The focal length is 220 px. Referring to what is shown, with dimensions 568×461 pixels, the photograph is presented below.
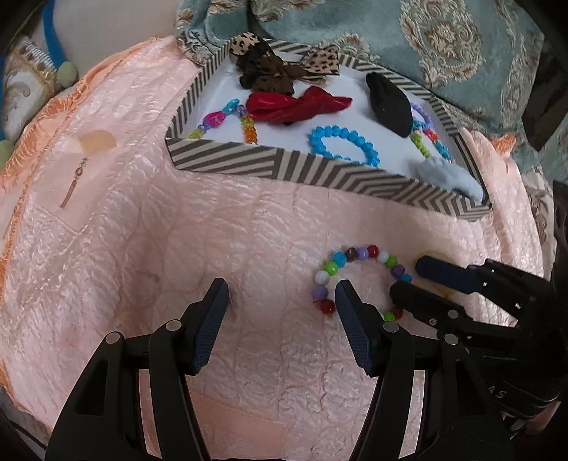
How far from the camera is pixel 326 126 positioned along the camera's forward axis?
189mm

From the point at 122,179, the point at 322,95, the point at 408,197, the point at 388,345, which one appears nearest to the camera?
the point at 388,345

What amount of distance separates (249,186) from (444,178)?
0.559 feet

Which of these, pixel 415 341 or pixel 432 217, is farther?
pixel 432 217

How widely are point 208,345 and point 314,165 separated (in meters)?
0.123

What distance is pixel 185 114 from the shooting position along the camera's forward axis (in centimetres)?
14.5

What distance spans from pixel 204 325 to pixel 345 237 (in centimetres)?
11.1

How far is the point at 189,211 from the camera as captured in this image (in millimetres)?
141

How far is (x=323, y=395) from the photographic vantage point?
102 mm

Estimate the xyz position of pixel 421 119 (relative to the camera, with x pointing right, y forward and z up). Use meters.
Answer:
(0.211, 0.258, 0.171)

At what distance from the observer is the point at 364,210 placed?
16.6cm

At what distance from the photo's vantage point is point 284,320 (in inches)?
4.73

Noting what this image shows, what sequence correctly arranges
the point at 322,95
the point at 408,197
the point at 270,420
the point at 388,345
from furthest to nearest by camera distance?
1. the point at 322,95
2. the point at 408,197
3. the point at 270,420
4. the point at 388,345

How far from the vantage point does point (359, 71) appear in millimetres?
249

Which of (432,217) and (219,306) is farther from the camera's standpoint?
(432,217)

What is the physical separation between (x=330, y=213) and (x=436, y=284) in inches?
4.40

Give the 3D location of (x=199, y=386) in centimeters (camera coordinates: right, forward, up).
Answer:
(-4.7, 9.4, -8.8)

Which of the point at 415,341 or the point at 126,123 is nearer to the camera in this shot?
the point at 415,341

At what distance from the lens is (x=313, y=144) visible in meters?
0.179

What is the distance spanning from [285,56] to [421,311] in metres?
0.329

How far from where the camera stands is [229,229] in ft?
0.456

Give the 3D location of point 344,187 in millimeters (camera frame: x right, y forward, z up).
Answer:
(47, 166, 33)

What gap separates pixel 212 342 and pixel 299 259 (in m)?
0.075
